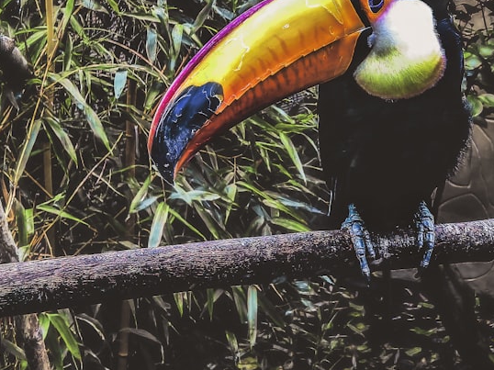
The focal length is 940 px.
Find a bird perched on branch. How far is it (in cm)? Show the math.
Position in the image: (357, 107)
Edge pixels: (252, 8), (489, 366)
Span in pixels = sqrt((489 - 252)^2 + (366 - 8)^2) = 429 px
Physical span ≈ 33.0 cm
Distance from the camera = focal length * physical span / span in pixels = 940 * 33.0 / 429 = 72.3 cm
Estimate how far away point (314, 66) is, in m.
0.719
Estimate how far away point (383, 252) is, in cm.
73.9
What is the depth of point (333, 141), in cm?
77.3
